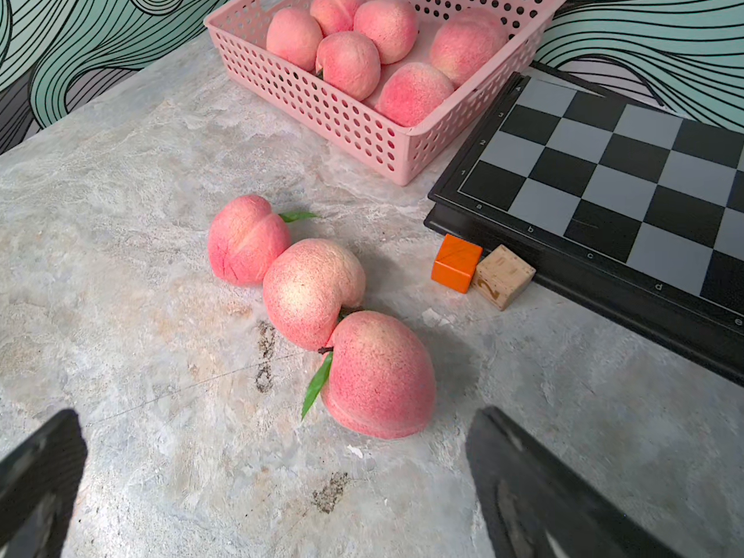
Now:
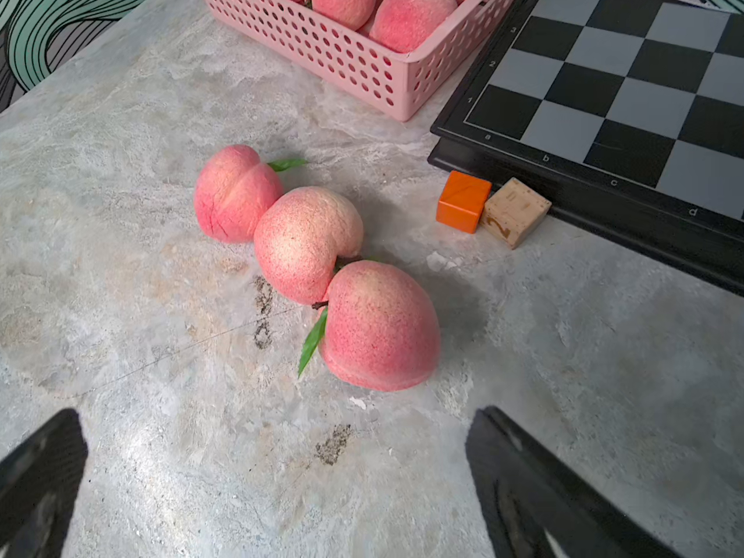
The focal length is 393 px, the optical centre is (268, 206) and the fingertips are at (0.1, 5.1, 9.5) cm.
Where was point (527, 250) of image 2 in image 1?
[514, 312]
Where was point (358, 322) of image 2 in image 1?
[363, 367]
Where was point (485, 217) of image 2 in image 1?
[476, 279]
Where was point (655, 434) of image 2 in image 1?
[633, 494]
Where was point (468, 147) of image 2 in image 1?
[461, 214]
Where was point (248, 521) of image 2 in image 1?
out of view
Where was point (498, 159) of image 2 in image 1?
[488, 226]
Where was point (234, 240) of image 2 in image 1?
[242, 284]
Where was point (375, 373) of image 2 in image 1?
[376, 418]
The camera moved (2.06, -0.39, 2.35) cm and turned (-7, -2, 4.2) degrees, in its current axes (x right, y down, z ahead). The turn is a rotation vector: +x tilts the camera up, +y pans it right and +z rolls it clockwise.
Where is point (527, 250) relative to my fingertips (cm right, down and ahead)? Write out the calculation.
Same point in image 1: (514, 312)
Lens distortion: small
Without the rotation = (514, 312) rotated by (7, 2, -4.2) degrees = (533, 245)
Shift in x = 533 − 527 = 6 px, too small to triangulate
Depth ≈ 28.0 cm
Right of the camera = (x − centre x) × depth ÷ focal length = (527 − 268) × 28.0 ÷ 393 = 18.5 cm
Down from the camera = (y − centre y) × depth ÷ focal length = (250 − 206) × 28.0 ÷ 393 = 3.1 cm
From the fingertips = (right, down, depth) − fingertips = (18.5, 3.1, 28.0) − (0.1, 5.1, 9.5) = (18.4, -2.0, 18.5) cm
Between the fingers? no
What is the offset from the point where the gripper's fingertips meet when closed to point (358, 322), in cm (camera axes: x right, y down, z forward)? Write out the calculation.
Same point in image 1: (363, 367)
Lens distortion: small
Without the rotation = (363, 367) rotated by (7, 2, -4.2) degrees = (383, 307)
Shift in x = 383 − 358 = 25 px
Pixels from centre = 383 − 268 = 115 px
Depth = (focal length × move right − pixels from centre × move ahead) ÷ shift = (393 × 2.06 − 115 × 2.35) ÷ 25 = (809.58 − 270.25) ÷ 25 = 539.33 ÷ 25 = 21.6 cm
Right of the camera ≈ 5.0 cm
Down from the camera ≈ 6.0 cm
From the fingertips = (right, down, depth) − fingertips = (5.0, 6.0, 21.6) − (0.1, 5.1, 9.5) = (4.9, 0.9, 12.1) cm
Between the fingers? no
